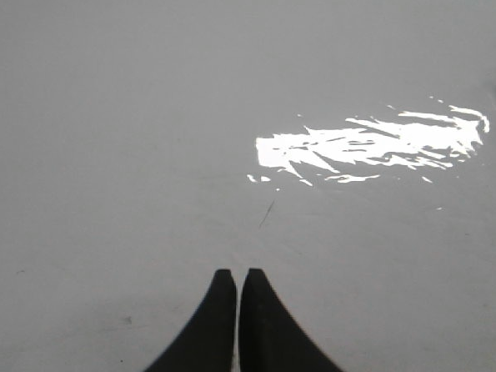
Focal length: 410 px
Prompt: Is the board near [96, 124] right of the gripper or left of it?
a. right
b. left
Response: b.

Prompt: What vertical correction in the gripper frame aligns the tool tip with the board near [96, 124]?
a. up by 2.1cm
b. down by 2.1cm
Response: a.

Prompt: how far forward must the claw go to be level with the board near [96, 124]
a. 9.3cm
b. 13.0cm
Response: b.

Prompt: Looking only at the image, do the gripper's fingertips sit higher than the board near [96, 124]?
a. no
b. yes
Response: a.

